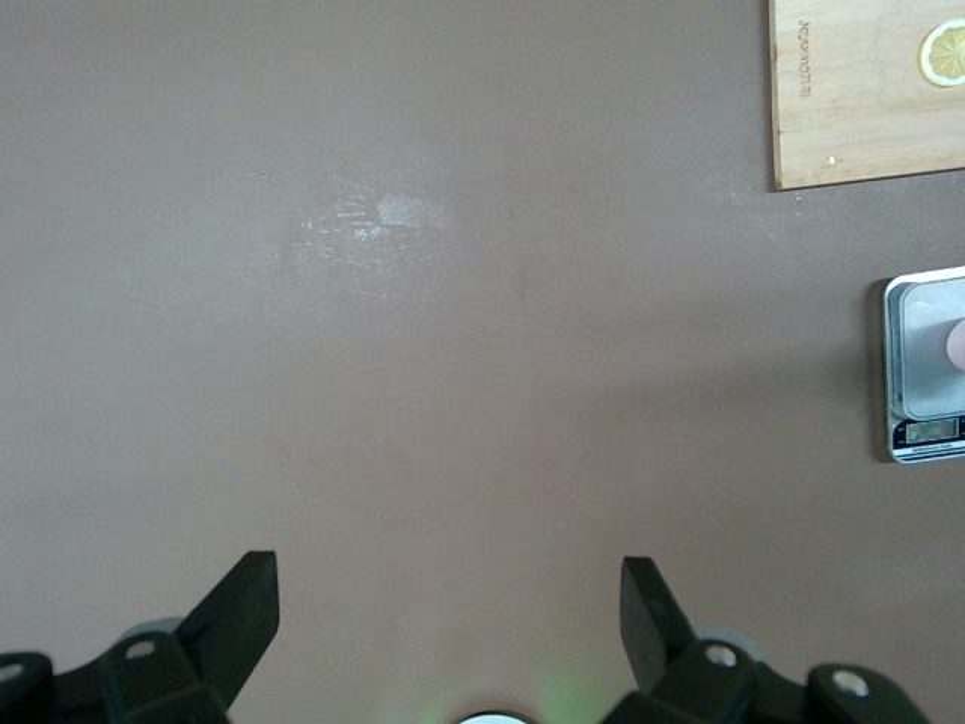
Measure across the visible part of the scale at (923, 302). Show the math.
Physical size ≈ 20.3 cm
Opposite edges: (924, 273), (924, 460)
Size in the image = 460 - 273 = 187 px
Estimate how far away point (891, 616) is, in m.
0.681
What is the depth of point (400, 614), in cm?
69.2
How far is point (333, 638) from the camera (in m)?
0.700
